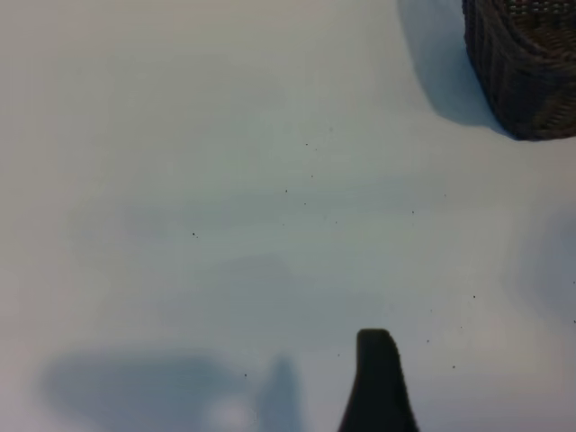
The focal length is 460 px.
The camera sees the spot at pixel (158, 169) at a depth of 36.1 centimetres.
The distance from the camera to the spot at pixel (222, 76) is 41.5 centimetres.
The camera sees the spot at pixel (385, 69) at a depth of 42.4 centimetres.
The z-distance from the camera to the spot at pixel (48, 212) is 33.9 centimetres.
